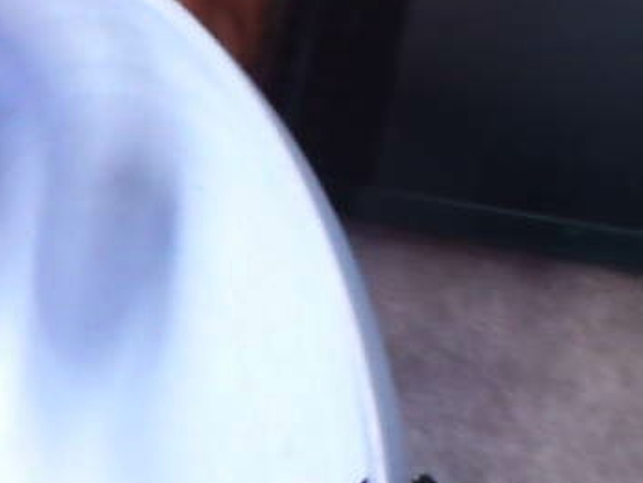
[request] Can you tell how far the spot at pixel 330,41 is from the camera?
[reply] 305 millimeters.
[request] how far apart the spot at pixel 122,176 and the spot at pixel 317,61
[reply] 152 millimeters.
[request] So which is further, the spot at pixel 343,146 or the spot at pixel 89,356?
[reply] The spot at pixel 343,146.
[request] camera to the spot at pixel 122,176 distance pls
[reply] 168 millimeters.
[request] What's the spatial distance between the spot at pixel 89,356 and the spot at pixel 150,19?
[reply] 78 millimeters.
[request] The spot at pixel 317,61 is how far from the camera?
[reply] 307 millimeters.
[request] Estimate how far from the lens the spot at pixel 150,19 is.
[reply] 136 millimeters.
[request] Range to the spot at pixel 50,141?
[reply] 183 millimeters.
